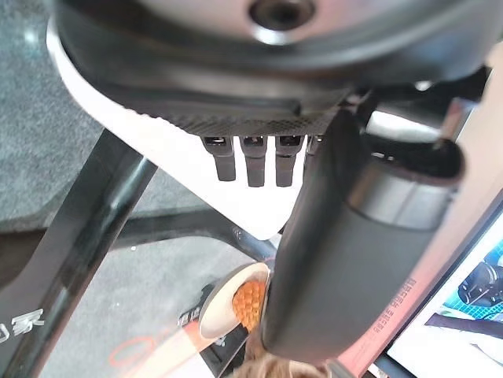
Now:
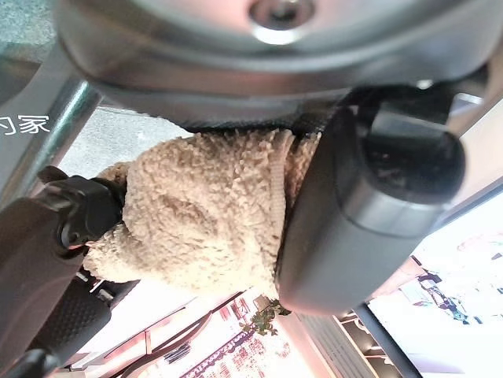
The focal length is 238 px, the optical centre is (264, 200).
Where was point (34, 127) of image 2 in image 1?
[28, 325]
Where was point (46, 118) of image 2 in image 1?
[40, 312]
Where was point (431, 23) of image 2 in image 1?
on the gripper
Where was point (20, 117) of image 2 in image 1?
[14, 321]
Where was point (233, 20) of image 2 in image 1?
moved
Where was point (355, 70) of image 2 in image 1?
on the gripper
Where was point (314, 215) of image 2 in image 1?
on the gripper
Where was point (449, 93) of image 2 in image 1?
on the gripper
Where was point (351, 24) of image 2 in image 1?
on the gripper
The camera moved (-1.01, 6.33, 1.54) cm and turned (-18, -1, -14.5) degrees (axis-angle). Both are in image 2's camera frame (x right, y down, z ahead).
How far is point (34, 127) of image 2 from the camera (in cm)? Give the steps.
Same point in image 1: (28, 325)
Lens distortion: small
With the camera's turn undone = (28, 325) rotated by (18, 1, 14.5) degrees = (39, 185)
Shift in y = 185 - 127 = 58 px
Pixels from centre = 185 - 200 = -15 px
Depth = (focal length * move down - pixels from centre * move ahead) / shift = (238 * 6.33 - (-15) * 1.54) / 58 = (1506.54 - (-23.1)) / 58 = 1529.64 / 58 = 26.4 cm
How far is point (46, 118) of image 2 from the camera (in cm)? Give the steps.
Same point in image 1: (40, 312)
Lens distortion: small
With the camera's turn undone = (40, 312) rotated by (18, 1, 14.5) degrees = (49, 177)
Shift in y = 177 - 118 = 59 px
Pixels from centre = 177 - 200 = -23 px
Depth = (focal length * move down - pixels from centre * move ahead) / shift = (238 * 6.33 - (-23) * 1.54) / 59 = (1506.54 - (-35.42)) / 59 = 1541.96 / 59 = 26.1 cm
